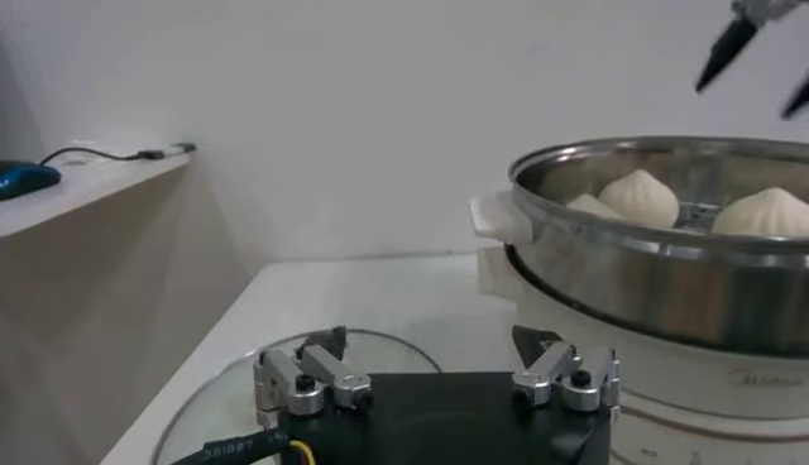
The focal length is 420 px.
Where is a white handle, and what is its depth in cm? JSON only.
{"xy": [501, 223], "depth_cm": 33.0}
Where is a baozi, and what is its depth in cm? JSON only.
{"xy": [636, 196], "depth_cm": 40.4}
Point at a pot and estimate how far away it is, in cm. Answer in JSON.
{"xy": [692, 286], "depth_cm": 23.7}
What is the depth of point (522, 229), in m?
0.322
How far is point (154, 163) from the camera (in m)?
0.603
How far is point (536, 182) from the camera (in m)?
0.416
